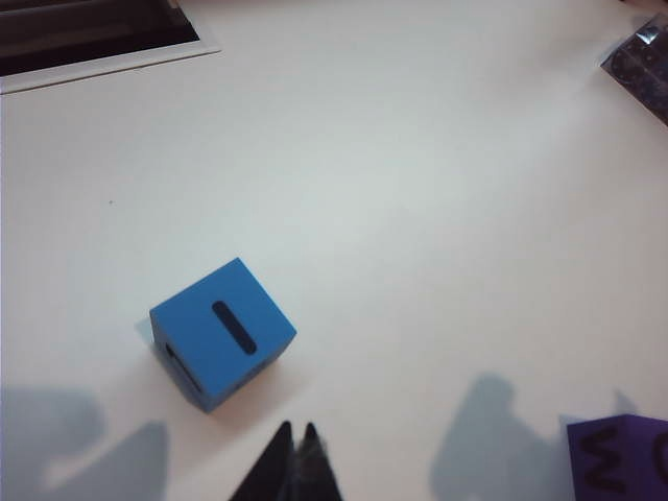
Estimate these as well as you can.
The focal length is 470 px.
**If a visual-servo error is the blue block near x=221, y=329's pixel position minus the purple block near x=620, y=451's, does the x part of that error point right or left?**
Left.

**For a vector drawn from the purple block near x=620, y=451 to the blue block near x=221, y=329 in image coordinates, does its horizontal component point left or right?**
Left.

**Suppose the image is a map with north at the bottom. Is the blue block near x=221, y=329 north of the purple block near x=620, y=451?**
No.

